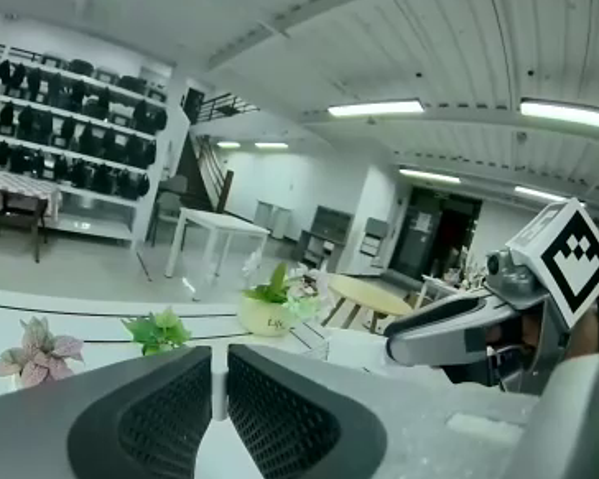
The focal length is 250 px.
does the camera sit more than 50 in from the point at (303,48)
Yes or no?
yes

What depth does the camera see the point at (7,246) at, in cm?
129.6 cm from the camera.

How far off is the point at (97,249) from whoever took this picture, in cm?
I'd say 221.7 cm.

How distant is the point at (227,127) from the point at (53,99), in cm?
approx 364.6 cm

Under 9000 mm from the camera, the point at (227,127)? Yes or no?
yes

